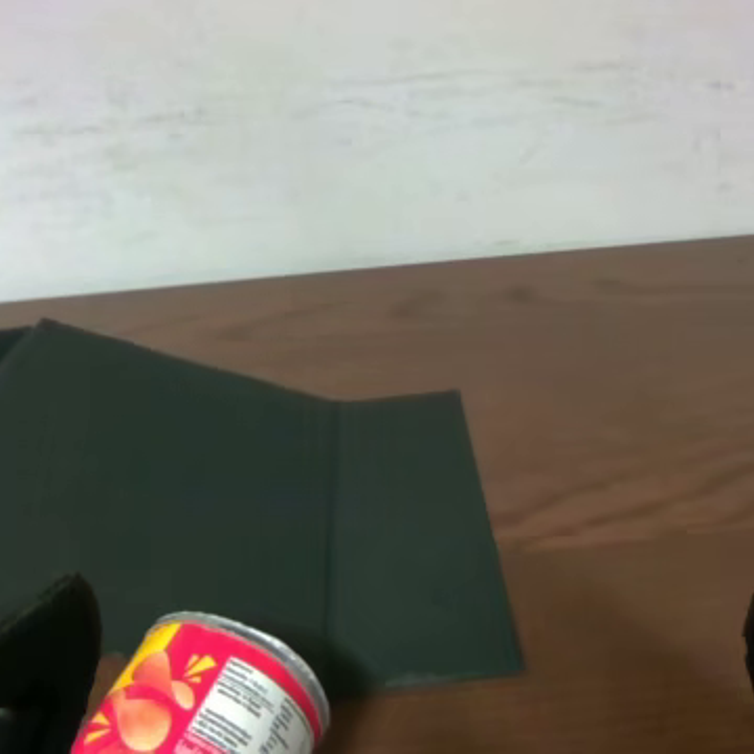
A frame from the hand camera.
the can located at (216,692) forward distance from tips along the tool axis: 6.5 cm
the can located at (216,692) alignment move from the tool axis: left: 5.6 cm / down: 9.1 cm
